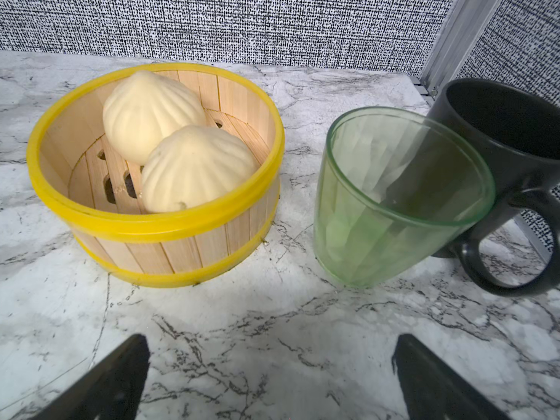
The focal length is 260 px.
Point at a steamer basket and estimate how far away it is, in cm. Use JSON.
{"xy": [154, 227], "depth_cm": 13.3}
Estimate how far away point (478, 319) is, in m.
0.18
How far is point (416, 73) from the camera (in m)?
0.41
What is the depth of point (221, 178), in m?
0.15
